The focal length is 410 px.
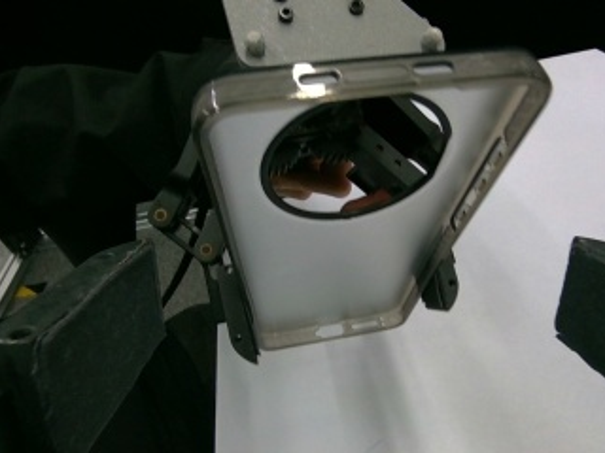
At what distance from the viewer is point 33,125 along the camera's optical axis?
253 mm

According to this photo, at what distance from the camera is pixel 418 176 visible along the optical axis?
0.571 feet

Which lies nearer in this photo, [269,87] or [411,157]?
[269,87]

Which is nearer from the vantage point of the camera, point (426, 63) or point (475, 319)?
point (426, 63)

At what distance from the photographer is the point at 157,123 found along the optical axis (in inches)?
9.93

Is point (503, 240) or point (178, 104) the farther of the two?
point (503, 240)

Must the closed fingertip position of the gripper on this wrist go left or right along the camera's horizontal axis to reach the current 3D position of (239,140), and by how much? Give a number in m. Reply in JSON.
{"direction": "left", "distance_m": 0.028}

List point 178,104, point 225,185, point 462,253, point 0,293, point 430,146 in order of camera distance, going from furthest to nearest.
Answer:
point 0,293 > point 462,253 > point 178,104 > point 430,146 > point 225,185

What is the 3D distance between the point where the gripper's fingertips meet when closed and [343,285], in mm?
69

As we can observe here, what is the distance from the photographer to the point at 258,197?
11.7 cm

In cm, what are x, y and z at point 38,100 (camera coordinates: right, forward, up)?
(-16.1, 25.6, 7.7)

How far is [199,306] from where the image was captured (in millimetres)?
410

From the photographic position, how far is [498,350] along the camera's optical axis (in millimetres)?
242

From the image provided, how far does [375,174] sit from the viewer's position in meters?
0.175

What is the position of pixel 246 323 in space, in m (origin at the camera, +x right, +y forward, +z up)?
(-0.021, 0.158, -0.037)

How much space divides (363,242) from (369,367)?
0.127 meters

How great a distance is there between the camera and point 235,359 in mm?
265

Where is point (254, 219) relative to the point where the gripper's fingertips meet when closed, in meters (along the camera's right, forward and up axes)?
(-0.028, 0.014, 0.008)

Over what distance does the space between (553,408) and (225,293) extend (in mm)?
186

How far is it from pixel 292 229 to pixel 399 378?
150 millimetres

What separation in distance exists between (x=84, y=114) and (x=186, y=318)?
216 mm

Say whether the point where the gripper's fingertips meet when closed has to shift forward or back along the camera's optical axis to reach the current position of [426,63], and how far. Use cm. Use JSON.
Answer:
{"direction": "back", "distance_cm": 2.6}

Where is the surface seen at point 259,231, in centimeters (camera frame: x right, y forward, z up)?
(-1.3, 13.1, -0.1)

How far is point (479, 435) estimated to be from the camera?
0.209m

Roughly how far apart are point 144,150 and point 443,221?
192mm

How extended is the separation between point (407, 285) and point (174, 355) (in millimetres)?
251

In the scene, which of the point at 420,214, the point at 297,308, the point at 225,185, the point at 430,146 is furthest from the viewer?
the point at 297,308
